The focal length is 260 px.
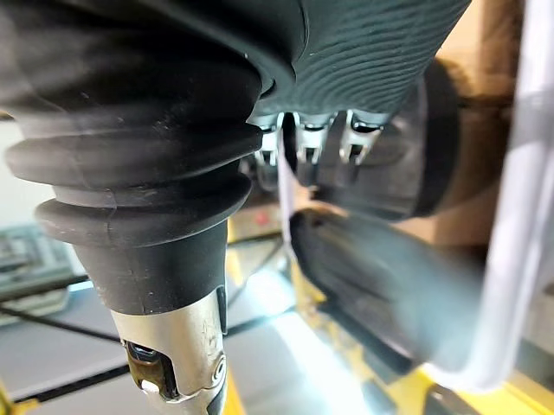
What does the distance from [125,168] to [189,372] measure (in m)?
0.078

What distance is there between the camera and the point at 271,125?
13.5 cm

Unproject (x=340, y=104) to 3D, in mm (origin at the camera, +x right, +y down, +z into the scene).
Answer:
(26, -43, 98)

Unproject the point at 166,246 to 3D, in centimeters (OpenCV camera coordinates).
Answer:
(-2.7, 0.7, 6.8)

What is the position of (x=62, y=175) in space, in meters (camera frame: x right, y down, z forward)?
(-0.040, -0.008, 0.050)

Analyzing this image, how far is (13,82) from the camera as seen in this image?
0.138 ft

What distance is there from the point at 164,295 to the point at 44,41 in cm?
6.2

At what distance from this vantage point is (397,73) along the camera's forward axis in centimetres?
8.4

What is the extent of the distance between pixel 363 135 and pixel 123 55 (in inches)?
5.37

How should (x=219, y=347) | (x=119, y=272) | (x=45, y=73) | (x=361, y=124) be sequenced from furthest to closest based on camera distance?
(x=361, y=124)
(x=219, y=347)
(x=119, y=272)
(x=45, y=73)

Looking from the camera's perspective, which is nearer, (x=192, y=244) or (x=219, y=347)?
(x=192, y=244)

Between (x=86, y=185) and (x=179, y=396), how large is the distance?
3.29 inches

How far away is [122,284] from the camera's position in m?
0.072

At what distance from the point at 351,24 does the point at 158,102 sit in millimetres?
47

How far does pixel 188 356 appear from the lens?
0.090 meters

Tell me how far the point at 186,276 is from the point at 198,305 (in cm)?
1.4

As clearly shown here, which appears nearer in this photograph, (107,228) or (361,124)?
(107,228)

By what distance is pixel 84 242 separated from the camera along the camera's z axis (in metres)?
0.058

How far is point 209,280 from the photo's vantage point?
0.083 meters

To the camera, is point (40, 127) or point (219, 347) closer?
point (40, 127)

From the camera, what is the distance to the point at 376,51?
0.236 feet

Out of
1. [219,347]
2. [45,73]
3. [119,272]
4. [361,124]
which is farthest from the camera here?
[361,124]

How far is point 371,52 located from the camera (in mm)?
72
